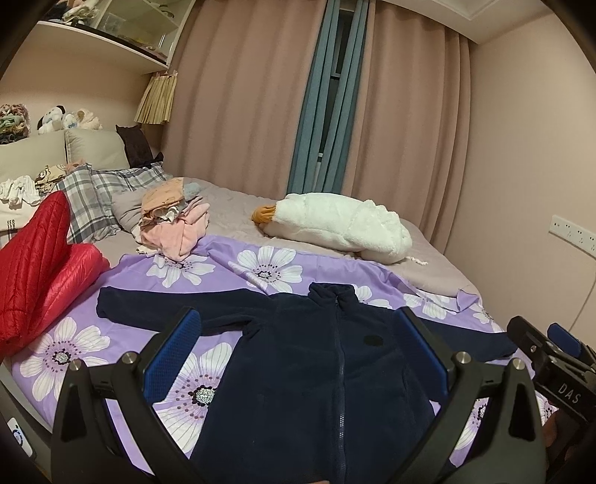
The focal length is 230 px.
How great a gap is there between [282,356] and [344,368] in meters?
0.12

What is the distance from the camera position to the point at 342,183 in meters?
1.43

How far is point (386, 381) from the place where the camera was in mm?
350

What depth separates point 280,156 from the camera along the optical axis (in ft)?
4.66

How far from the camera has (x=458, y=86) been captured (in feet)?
3.63

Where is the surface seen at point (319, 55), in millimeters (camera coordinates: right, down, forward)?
(142, -1274, 1164)

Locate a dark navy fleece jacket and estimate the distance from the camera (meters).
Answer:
(320, 357), 0.413 meters

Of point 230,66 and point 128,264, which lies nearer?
point 128,264

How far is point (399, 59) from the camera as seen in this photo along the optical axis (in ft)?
3.64

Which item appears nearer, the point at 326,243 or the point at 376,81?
the point at 326,243

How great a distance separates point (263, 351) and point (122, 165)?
1.30m

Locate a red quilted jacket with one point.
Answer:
[40, 261]

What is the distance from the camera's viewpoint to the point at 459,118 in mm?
1216

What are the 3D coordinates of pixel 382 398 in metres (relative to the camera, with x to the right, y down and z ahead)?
(0.145, 0.270, 0.313)

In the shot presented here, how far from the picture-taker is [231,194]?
4.494 feet

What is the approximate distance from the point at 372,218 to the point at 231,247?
511 millimetres

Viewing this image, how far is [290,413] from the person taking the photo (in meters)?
0.28

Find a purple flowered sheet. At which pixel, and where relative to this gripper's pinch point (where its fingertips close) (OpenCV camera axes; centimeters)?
(260,268), offset (-12.3, 4.7, 60.1)

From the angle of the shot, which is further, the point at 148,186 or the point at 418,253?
the point at 148,186

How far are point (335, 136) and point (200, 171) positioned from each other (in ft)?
3.15

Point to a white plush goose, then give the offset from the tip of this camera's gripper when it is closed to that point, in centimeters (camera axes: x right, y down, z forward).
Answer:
(335, 227), offset (12.7, -9.0, 65.9)
